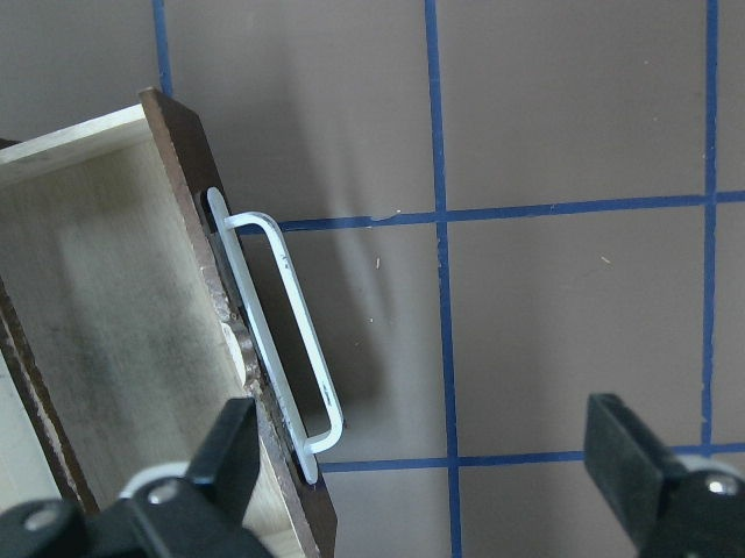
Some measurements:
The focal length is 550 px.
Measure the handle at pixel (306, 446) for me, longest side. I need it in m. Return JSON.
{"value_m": 0.161}
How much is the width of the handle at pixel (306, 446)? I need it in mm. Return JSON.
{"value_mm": 36}
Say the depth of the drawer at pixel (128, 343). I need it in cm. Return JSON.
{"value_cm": 38.2}
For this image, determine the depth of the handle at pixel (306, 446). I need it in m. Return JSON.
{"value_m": 0.354}
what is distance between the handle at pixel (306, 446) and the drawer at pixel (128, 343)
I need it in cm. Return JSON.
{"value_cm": 14.7}
